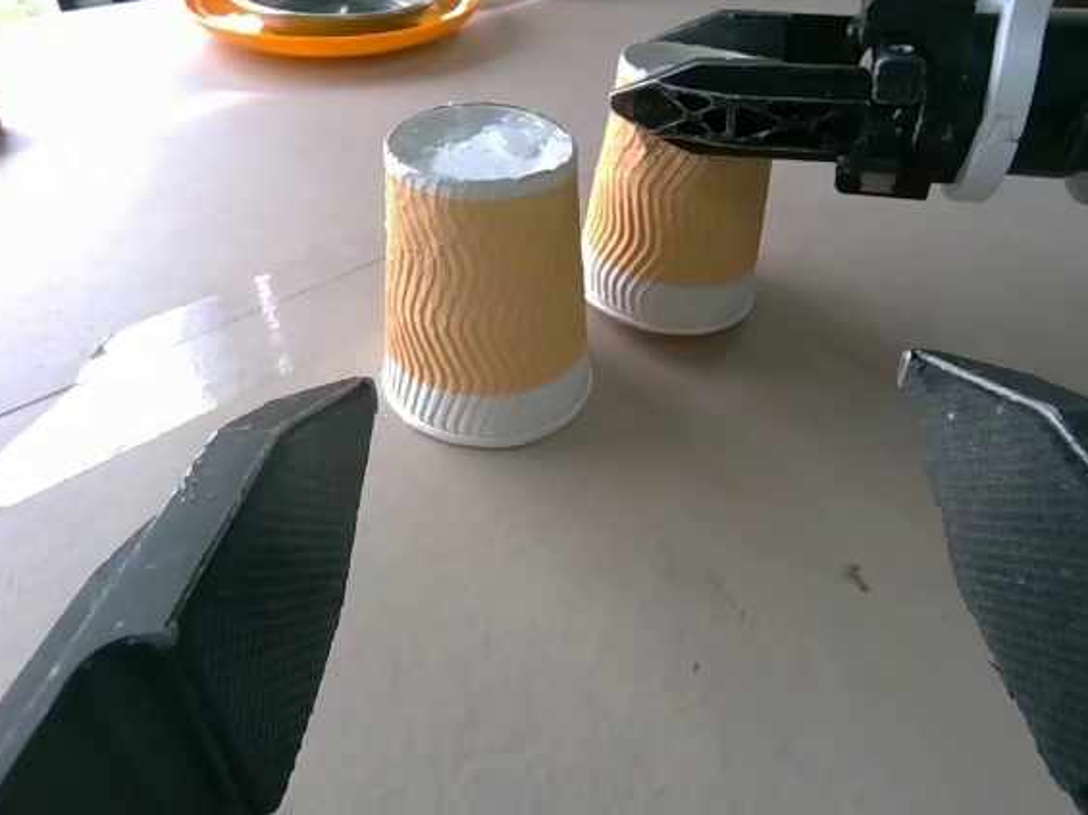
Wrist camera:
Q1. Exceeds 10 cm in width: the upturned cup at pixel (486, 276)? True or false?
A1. False.

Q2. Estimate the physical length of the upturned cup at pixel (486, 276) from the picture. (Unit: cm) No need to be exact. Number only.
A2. 11

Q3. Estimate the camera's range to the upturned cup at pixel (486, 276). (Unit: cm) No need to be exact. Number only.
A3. 22

